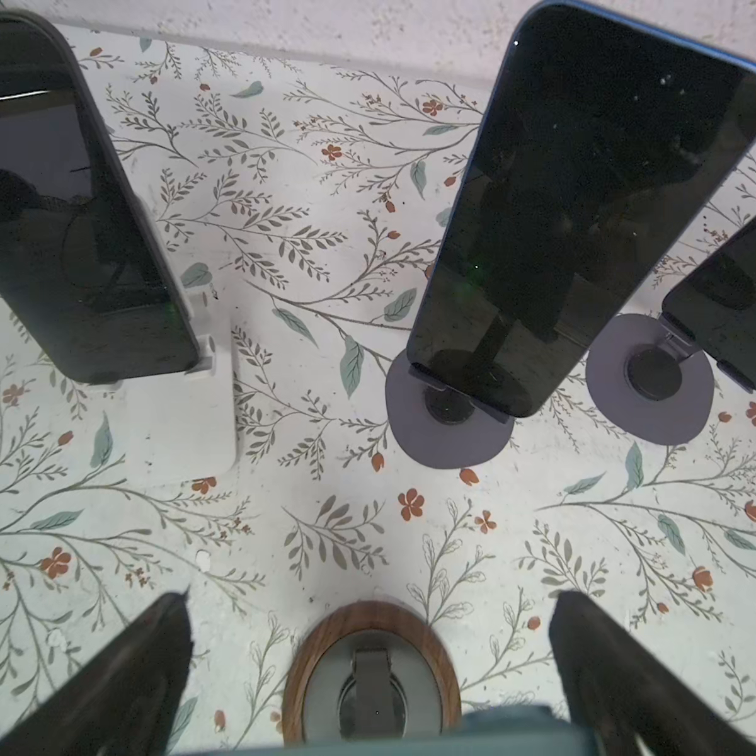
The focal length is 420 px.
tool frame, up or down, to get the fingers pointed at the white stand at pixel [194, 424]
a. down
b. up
a. down
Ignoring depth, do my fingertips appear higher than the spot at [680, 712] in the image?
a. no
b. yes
b. yes
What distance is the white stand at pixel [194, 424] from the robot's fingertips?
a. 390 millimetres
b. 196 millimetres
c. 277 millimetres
b. 196 millimetres
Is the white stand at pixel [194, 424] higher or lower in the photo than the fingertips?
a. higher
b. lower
a. higher
